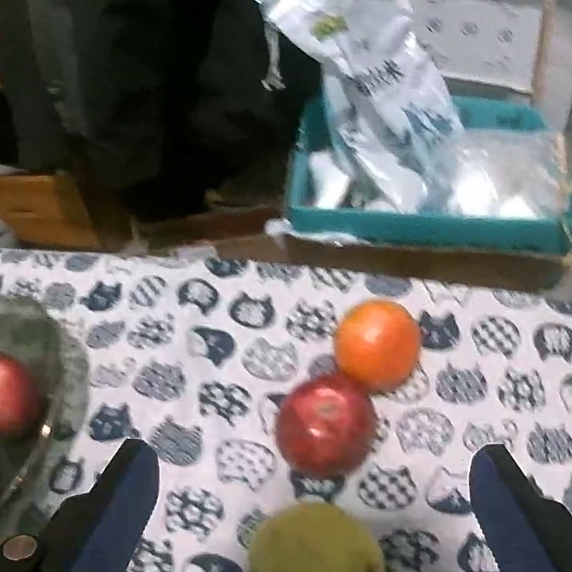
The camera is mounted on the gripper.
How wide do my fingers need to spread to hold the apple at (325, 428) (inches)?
I'd say 2.6 inches.

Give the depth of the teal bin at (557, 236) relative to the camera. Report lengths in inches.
The teal bin at (557, 236) sits about 20.3 inches away.

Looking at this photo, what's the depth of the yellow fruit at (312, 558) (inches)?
Approximately 9.6 inches.

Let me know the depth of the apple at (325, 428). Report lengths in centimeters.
It's 30.1 centimeters away.

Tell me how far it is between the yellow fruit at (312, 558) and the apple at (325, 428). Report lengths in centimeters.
They're about 8.4 centimeters apart.

